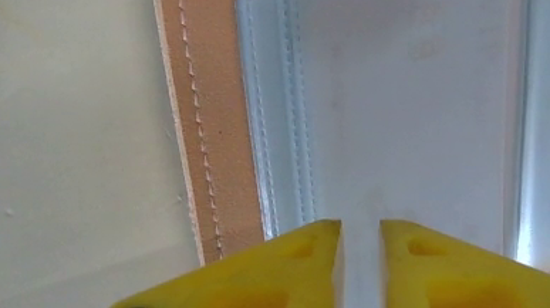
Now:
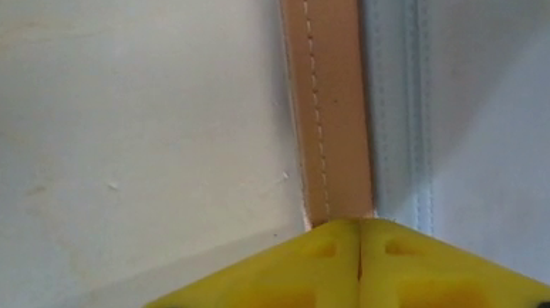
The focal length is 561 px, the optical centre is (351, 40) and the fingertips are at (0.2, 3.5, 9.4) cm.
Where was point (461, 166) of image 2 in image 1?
[343, 185]
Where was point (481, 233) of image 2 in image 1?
[365, 246]
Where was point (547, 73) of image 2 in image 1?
[427, 102]
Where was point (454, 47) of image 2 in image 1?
[331, 82]
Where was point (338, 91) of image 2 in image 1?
[223, 124]
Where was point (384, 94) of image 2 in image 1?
[265, 125]
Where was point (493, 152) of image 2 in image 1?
[376, 175]
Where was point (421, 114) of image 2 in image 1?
[302, 141]
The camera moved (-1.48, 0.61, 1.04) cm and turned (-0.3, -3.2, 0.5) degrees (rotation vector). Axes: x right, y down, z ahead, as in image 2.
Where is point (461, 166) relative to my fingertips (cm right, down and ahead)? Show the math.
Same point in image 1: (343, 185)
Lens distortion: small
Without the rotation = (343, 185) rotated by (0.3, 3.2, -0.5) degrees = (376, 182)
Shift in x = 376 - 461 = -85 px
Pixels from centre = 376 - 351 = 25 px
Depth = (focal length * move right - pixels from centre * move ahead) / shift = (561 * (-1.48) - 25 * 1.04) / (-85) = (-830.28 - 26) / (-85) = -856.28 / (-85) = 10.1 cm
Right of the camera = (x - centre x) * depth / focal length = (461 - 351) * 10.1 / 561 = 2.0 cm
Down from the camera = (y - centre y) * depth / focal length = (166 - 40) * 10.1 / 561 = 2.3 cm
Offset = (right, down, depth) - fingertips = (2.0, 2.3, 10.1) - (0.2, 3.5, 9.4) = (1.8, -1.2, 0.7) cm
Is that point where the fingertips would close? maybe
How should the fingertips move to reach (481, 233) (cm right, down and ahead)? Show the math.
Same point in image 1: (365, 246)
Lens distortion: small
Without the rotation = (365, 246) rotated by (0.3, 3.2, -0.5) degrees = (398, 243)
Shift in x = 398 - 481 = -83 px
Pixels from centre = 398 - 351 = 47 px
Depth = (focal length * move right - pixels from centre * move ahead) / shift = (561 * (-1.48) - 47 * 1.04) / (-83) = (-830.28 - 48.88) / (-83) = -879.16 / (-83) = 10.6 cm
Right of the camera = (x - centre x) * depth / focal length = (481 - 351) * 10.6 / 561 = 2.5 cm
Down from the camera = (y - centre y) * depth / focal length = (233 - 40) * 10.6 / 561 = 3.6 cm
Offset = (right, down, depth) - fingertips = (2.5, 3.6, 10.6) - (0.2, 3.5, 9.4) = (2.3, 0.1, 1.2) cm
Is that point where the fingertips would close? maybe
